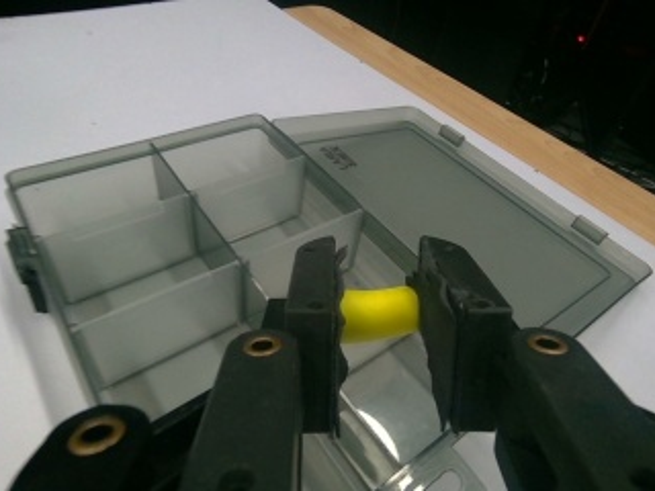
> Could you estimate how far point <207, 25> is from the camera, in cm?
44.5
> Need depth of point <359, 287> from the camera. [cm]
22.8
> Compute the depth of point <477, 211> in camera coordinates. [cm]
27.6
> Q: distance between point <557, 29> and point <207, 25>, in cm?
150.0
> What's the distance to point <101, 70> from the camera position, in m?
0.358
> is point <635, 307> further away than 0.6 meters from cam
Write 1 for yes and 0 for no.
0
